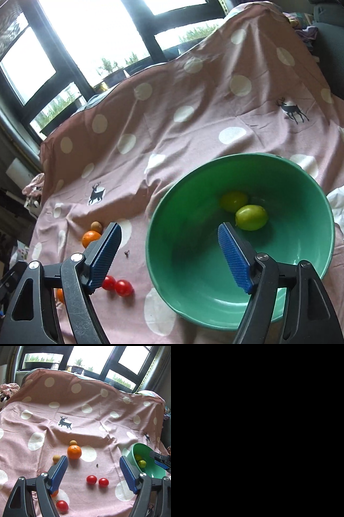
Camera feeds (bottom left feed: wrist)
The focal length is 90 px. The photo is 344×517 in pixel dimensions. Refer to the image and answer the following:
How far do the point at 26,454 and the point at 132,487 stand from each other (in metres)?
0.264

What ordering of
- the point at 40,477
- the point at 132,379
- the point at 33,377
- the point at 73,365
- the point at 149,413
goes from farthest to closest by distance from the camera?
the point at 132,379, the point at 73,365, the point at 149,413, the point at 33,377, the point at 40,477

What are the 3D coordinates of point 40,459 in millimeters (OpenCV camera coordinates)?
(-125, 75, 209)

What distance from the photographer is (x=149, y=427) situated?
0.553m

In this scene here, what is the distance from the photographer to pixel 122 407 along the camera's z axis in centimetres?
59.4

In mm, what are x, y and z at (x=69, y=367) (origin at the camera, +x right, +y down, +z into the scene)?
(-264, -915, 993)

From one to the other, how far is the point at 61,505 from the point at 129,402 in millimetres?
730

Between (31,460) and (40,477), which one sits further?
(31,460)

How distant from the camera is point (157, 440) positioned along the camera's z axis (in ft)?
1.817

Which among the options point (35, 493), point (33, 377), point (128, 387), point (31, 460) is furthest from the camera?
point (128, 387)

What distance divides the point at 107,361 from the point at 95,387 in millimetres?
782

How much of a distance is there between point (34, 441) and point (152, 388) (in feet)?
4.905

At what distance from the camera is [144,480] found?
57mm

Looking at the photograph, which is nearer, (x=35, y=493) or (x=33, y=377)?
(x=35, y=493)

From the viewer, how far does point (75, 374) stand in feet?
1.776

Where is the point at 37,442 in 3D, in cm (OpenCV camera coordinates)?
(-15.1, 3.3, 24.0)

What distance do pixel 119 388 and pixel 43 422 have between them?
4.467 feet

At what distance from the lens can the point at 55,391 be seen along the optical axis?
0.492m

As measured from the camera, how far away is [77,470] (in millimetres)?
241

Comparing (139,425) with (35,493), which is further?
(139,425)

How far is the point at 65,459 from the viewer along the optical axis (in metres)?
0.111

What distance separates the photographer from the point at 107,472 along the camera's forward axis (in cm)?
25.5

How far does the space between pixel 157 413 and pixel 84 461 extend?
28.18 inches
